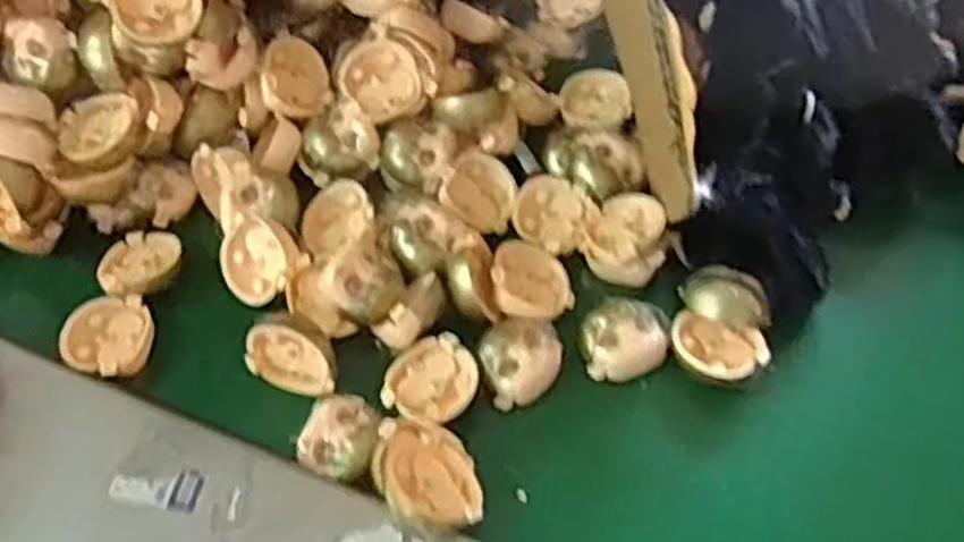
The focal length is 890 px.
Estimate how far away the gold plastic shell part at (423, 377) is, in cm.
48.4
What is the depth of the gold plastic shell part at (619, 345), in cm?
50.8
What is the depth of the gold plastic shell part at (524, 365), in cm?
49.7
